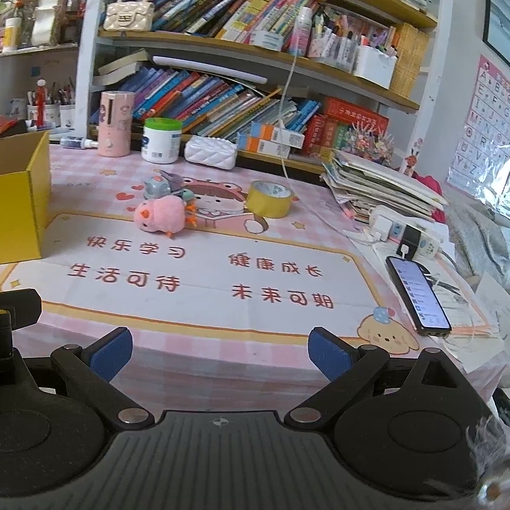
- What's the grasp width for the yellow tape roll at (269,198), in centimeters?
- 8.5 centimeters wide.
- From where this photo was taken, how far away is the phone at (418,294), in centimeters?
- That's 37.3 centimeters.
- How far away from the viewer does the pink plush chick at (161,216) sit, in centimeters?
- It's about 39.2 centimeters away.
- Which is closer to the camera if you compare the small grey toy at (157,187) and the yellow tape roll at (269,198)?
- That's the small grey toy.
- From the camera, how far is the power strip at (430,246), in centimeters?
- Approximately 48.8 centimeters.
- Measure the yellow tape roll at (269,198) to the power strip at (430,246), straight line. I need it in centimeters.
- About 35.7 centimeters.
